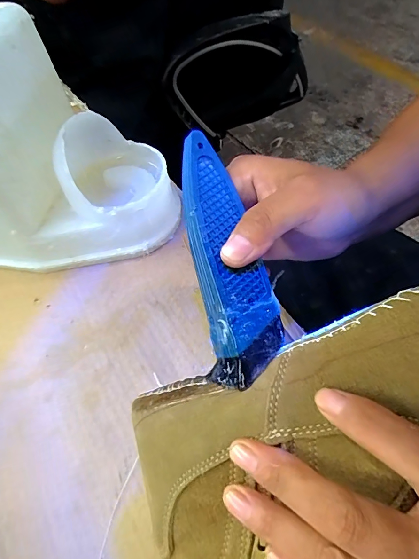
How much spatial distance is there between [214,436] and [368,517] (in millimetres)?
69

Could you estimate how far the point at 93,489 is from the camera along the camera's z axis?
23.4 cm

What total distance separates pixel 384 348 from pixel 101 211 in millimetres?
218

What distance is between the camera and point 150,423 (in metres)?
0.191

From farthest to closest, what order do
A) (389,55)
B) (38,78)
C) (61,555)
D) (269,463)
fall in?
1. (389,55)
2. (38,78)
3. (61,555)
4. (269,463)

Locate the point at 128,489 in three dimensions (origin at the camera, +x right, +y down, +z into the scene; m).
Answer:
(-0.051, 0.134, 0.234)

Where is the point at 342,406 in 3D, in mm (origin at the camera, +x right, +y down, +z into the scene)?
(52, 50, 138)

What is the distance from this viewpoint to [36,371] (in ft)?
0.896

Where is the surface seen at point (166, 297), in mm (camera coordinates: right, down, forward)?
(-36, 15, 298)

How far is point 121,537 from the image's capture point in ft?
0.728

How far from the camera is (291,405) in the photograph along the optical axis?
0.514ft

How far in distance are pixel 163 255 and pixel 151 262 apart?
13 millimetres

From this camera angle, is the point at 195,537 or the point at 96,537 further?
the point at 96,537

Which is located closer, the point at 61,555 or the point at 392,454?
the point at 392,454

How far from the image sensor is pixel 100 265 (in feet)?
1.043

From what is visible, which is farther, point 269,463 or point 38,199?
point 38,199

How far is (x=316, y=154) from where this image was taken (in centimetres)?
139.7

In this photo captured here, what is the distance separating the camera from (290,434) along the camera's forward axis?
0.513 ft

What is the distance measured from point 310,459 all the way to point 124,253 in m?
0.219

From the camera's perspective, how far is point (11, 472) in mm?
238

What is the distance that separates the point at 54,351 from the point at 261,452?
190 millimetres

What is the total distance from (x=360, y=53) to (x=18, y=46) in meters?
2.080

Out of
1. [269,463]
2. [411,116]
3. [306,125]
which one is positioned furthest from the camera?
[306,125]
